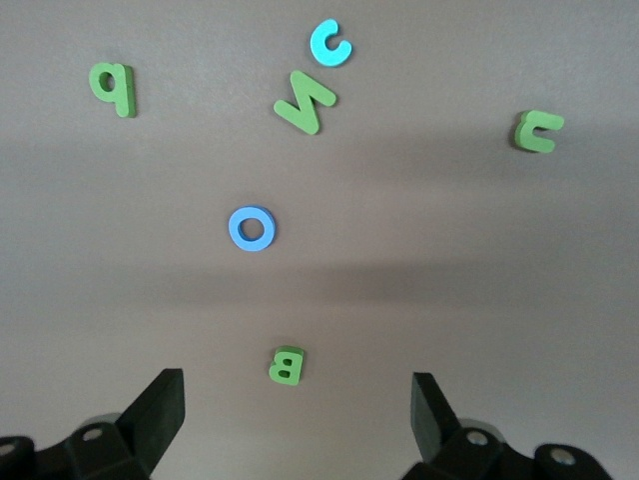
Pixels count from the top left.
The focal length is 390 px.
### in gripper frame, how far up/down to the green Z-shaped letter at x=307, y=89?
0.152 metres up

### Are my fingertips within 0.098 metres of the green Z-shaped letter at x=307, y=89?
no

